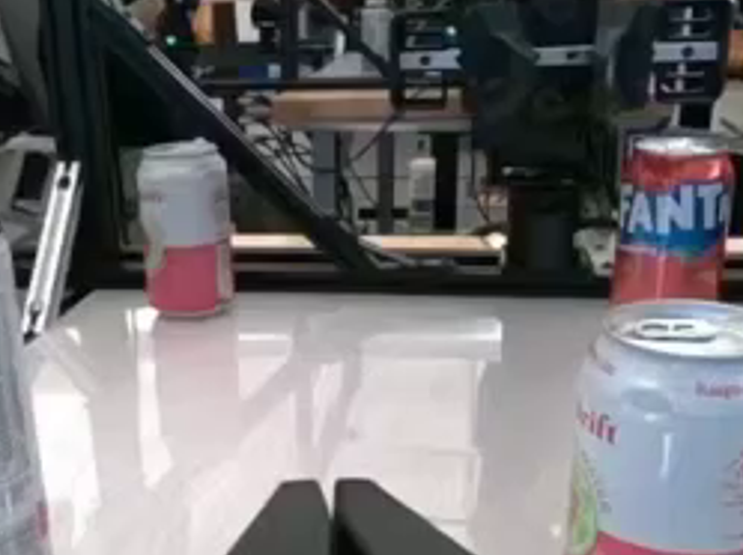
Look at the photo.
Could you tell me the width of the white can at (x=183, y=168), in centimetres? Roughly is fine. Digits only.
6
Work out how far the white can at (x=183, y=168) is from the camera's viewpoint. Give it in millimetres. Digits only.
691
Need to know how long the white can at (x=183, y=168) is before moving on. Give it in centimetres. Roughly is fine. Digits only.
12
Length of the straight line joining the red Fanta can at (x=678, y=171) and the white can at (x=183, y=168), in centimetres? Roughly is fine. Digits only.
33
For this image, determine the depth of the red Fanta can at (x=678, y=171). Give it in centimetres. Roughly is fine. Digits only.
58
